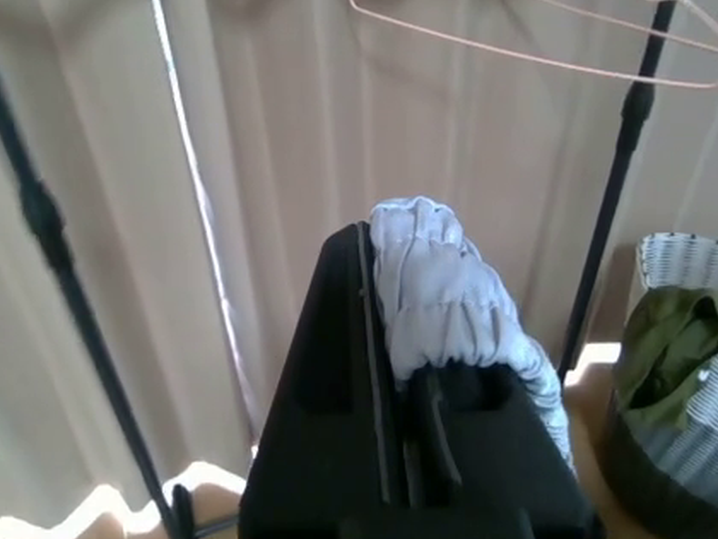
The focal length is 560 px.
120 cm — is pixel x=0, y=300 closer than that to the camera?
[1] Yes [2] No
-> 1
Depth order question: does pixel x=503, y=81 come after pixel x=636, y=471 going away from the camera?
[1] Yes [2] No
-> 2
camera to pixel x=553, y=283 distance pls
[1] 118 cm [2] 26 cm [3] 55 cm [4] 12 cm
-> 1
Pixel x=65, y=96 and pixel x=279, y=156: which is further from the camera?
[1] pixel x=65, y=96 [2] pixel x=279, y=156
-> 2
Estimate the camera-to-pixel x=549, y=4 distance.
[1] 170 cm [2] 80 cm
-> 2
